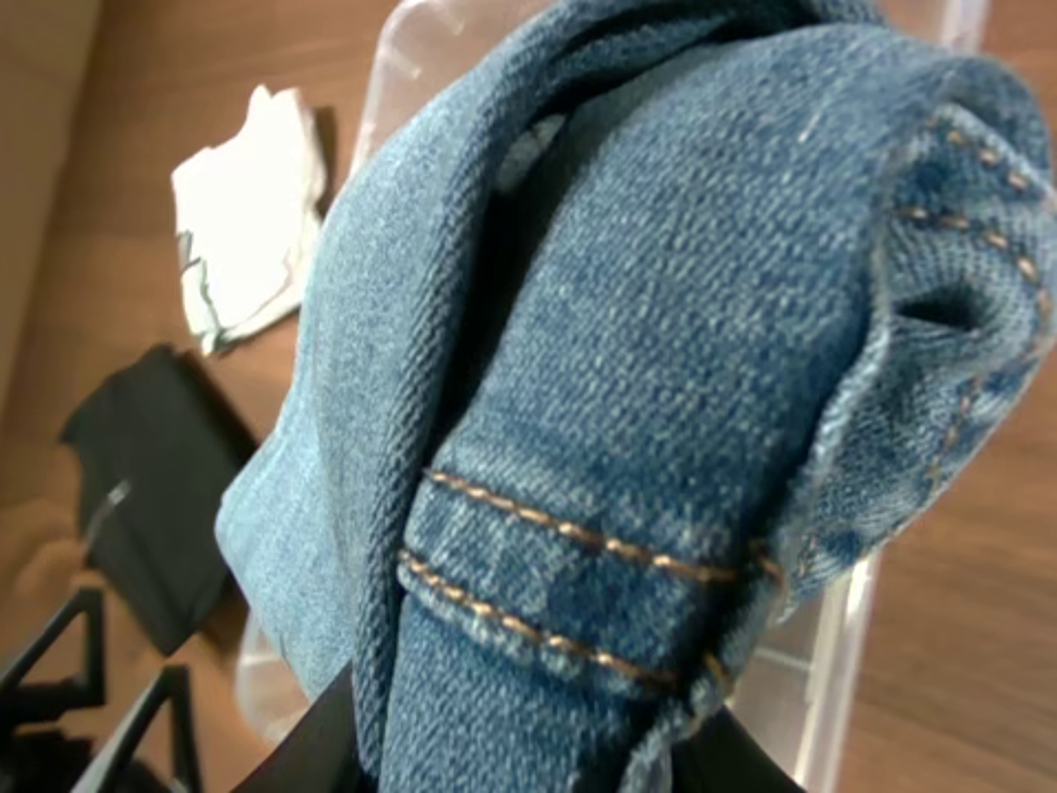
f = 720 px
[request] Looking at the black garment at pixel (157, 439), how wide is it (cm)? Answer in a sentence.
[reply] To fit around the black garment at pixel (157, 439), the fingers should spread 15.9 centimetres.
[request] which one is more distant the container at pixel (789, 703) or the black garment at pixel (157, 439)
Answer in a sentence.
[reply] Looking at the container at pixel (789, 703) and the black garment at pixel (157, 439), the one further back is the black garment.
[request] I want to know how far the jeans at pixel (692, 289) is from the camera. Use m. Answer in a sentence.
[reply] Along the camera's viewing axis, the jeans at pixel (692, 289) is 0.060 metres out.
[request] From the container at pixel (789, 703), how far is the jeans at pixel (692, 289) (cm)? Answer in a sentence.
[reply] The straight-line distance between the container at pixel (789, 703) and the jeans at pixel (692, 289) is 35.8 centimetres.
